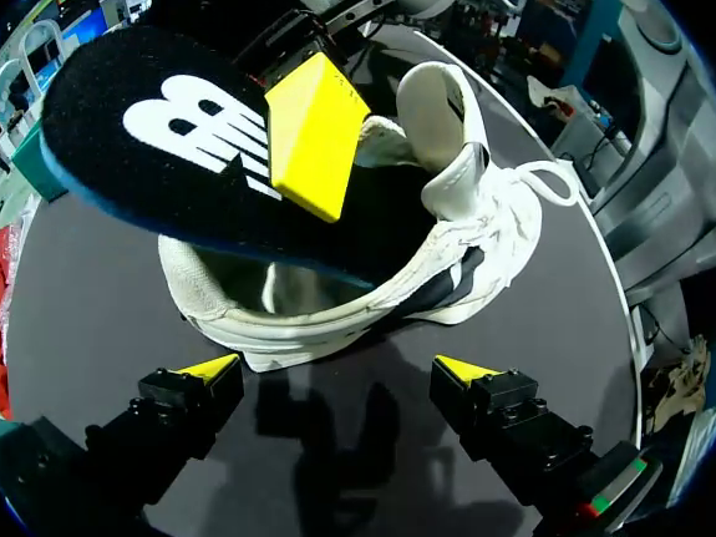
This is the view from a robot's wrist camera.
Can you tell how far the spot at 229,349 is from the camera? roughly 176 mm
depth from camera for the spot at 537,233 roughly 188 mm
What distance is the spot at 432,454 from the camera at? roughly 158 mm
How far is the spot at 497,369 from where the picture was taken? roughly 188 mm
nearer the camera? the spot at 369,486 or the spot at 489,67 the spot at 369,486
